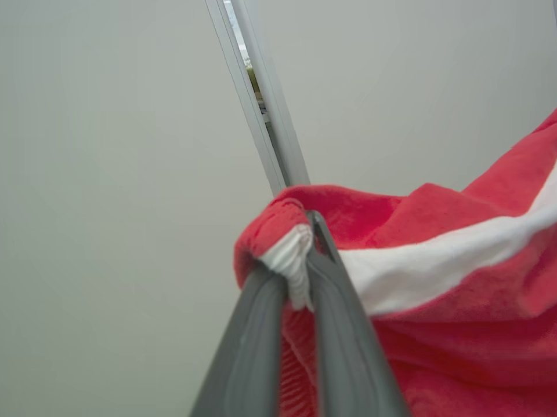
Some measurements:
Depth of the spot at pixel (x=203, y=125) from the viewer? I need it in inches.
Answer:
19.1
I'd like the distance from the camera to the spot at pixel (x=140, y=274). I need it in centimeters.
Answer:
45.6
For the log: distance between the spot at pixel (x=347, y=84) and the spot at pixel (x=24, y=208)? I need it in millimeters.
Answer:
579
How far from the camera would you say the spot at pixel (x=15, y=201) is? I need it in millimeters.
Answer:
406
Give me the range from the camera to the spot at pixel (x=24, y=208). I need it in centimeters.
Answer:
40.9
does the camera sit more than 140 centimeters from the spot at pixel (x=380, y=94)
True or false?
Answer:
False.
